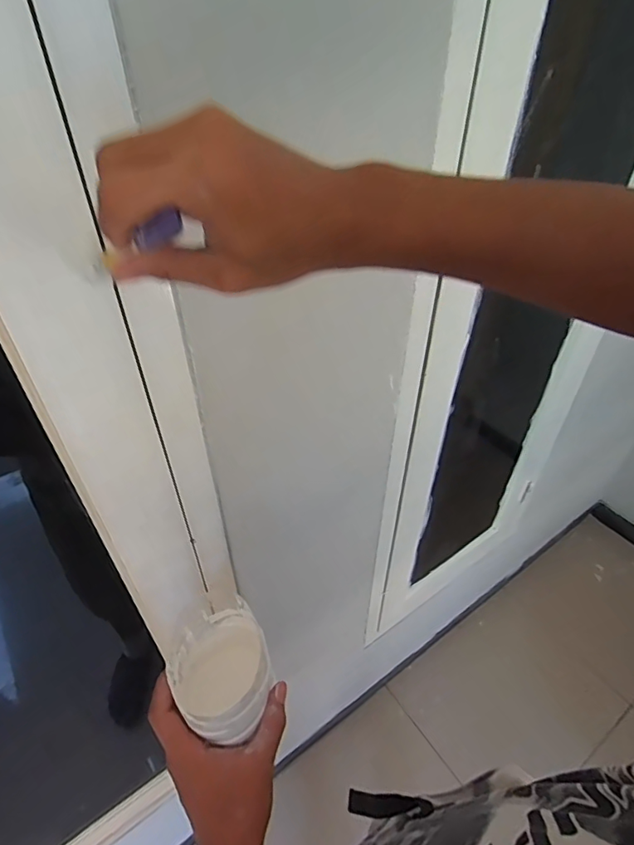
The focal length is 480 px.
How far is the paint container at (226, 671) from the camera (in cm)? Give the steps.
Endpoints: (219, 600), (219, 746)
True size ~ 12.7 cm
Size in pixels = 746 - 600 = 146 px
Depth = focal length * true size / size in pixels = 480 * 12.7 / 146 = 41.8 cm
